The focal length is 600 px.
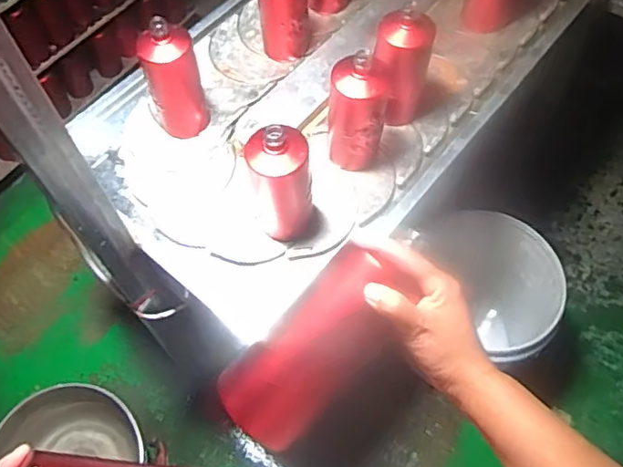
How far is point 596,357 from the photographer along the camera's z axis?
1.486m

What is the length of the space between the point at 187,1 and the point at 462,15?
51.65 inches

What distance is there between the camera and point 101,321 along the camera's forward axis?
1462 mm

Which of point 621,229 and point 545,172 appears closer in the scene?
point 621,229

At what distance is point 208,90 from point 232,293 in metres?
0.378

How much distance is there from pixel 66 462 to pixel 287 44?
2.454 feet

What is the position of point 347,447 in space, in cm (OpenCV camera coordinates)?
(7.8, 47.5, 140.1)

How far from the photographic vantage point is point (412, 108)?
0.974m

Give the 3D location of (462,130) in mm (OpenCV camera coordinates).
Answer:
(238, -166, 960)

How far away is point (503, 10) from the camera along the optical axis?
3.402 ft

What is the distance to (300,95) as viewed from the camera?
983 millimetres

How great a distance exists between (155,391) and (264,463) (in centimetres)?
30.0

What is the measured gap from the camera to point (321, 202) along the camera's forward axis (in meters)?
0.895

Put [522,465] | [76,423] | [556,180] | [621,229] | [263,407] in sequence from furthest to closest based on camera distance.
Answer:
1. [556,180]
2. [621,229]
3. [76,423]
4. [263,407]
5. [522,465]

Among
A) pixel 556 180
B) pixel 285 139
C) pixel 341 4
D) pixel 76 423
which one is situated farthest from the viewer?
pixel 556 180

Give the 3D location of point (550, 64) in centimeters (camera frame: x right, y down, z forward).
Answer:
(53.7, -38.4, 135.6)

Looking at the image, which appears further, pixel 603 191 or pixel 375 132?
pixel 603 191

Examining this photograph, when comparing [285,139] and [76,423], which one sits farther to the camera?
[76,423]

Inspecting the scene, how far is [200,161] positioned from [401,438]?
825 millimetres

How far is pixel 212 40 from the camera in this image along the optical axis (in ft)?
3.515

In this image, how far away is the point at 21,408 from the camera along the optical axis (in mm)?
1239

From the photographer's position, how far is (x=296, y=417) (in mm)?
506

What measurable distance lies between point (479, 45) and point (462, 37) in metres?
0.035
